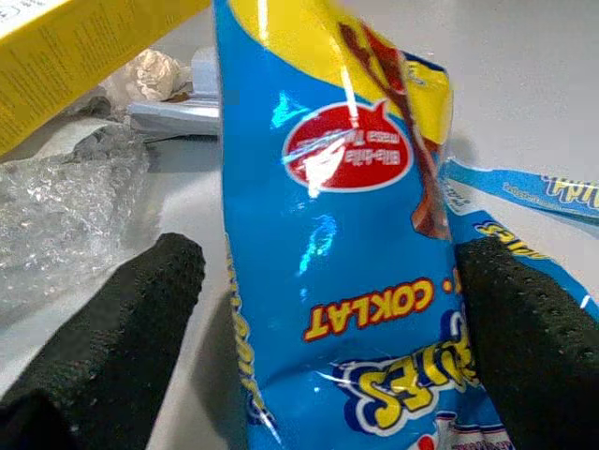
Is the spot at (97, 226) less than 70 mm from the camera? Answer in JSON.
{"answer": false}

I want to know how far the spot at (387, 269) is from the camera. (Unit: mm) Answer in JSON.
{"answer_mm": 72}

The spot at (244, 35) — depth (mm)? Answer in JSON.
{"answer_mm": 77}

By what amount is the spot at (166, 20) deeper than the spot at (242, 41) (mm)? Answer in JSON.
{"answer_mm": 94}

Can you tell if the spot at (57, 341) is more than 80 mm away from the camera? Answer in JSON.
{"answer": false}

